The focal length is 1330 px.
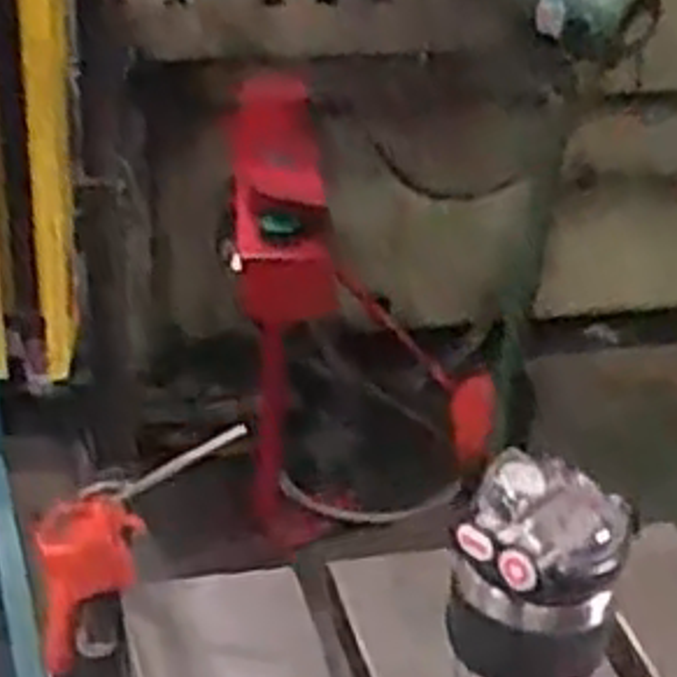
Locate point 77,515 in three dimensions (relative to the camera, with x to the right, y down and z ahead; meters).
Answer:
(-0.162, 0.110, 0.814)

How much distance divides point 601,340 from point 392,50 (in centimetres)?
95.4

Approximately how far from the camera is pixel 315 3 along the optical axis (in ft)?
6.191

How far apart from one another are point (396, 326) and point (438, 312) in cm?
8.3

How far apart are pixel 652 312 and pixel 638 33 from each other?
0.978 m

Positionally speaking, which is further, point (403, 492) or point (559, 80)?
point (403, 492)

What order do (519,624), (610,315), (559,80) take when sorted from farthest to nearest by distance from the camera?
1. (610,315)
2. (559,80)
3. (519,624)

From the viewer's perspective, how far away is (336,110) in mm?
1884

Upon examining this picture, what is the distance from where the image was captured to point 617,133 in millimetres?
2063

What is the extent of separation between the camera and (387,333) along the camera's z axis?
7.378ft

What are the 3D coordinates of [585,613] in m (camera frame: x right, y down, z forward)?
(0.121, 0.135, 0.651)

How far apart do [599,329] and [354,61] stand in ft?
3.121

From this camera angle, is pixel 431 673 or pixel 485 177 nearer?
pixel 431 673

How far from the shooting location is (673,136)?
208.4 cm

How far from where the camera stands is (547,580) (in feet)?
2.067

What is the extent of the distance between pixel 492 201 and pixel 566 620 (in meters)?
1.326

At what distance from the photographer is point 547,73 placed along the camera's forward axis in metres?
1.765

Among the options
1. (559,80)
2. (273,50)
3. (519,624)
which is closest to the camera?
(519,624)

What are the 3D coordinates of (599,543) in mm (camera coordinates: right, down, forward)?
(126, 99, 644)

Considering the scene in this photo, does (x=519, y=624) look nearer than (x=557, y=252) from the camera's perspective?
Yes

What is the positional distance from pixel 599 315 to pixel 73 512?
1.811 m

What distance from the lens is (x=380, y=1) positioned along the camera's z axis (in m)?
1.854

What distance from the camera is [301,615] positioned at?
2.570ft
